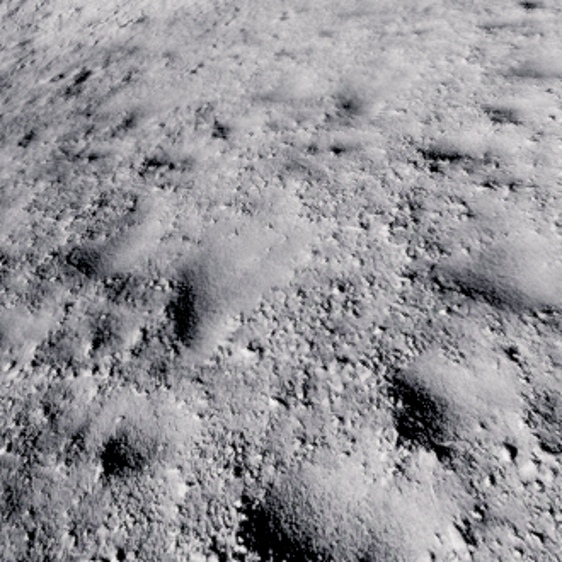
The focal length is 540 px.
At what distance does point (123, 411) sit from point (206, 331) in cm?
82

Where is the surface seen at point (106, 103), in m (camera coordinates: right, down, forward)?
(-3.32, -3.52, 11.08)

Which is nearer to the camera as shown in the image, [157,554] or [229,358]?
[157,554]

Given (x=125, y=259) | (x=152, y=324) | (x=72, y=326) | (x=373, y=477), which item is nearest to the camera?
(x=373, y=477)

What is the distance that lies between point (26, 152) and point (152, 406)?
7103mm

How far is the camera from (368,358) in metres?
3.96

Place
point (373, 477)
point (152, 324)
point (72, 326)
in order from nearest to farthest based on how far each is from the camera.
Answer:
point (373, 477), point (152, 324), point (72, 326)

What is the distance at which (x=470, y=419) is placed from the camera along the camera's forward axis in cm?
331

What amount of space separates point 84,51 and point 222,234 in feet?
40.7

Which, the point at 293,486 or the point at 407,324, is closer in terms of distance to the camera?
the point at 293,486

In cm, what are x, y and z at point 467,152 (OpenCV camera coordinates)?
(205, -142, 564)

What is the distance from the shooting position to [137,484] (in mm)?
3865

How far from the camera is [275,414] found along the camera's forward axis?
388cm

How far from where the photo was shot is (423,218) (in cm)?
500

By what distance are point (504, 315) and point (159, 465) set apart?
8.29 ft

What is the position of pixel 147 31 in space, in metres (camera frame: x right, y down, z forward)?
(-3.73, -7.13, 15.67)

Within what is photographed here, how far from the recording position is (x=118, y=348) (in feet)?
16.4

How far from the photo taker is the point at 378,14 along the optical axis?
10693 millimetres

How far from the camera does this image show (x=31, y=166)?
9.23 meters

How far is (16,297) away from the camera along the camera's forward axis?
6.13 metres

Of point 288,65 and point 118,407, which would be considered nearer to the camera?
point 118,407

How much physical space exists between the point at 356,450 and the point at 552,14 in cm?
798

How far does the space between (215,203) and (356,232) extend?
6.59ft
